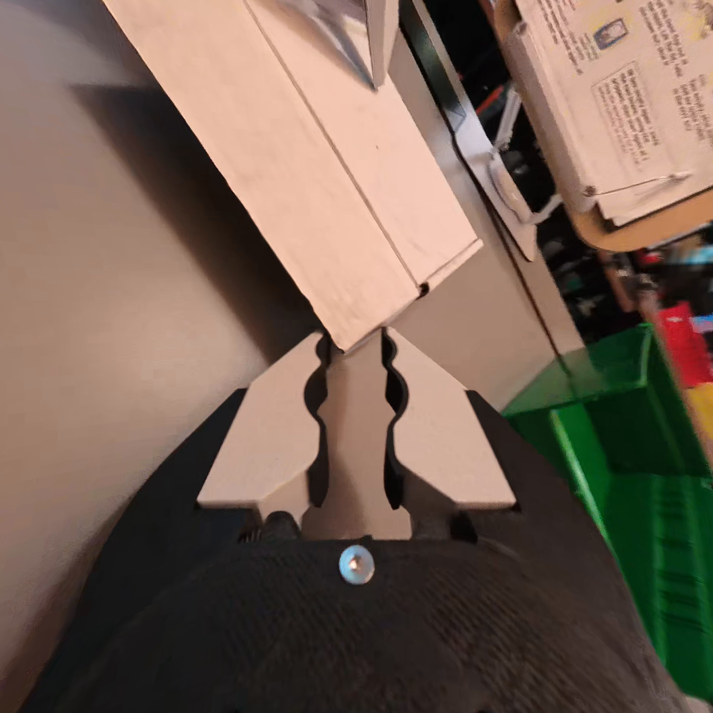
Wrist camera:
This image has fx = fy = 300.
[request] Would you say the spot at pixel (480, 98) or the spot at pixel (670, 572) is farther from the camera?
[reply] the spot at pixel (480, 98)
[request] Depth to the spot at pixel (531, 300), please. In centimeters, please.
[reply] 43 cm
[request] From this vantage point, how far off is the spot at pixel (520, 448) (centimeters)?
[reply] 7 cm
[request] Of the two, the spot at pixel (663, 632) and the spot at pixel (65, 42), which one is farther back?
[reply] the spot at pixel (663, 632)
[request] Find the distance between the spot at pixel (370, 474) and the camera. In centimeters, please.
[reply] 16 cm
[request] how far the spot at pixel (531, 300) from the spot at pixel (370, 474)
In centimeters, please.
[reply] 39 cm
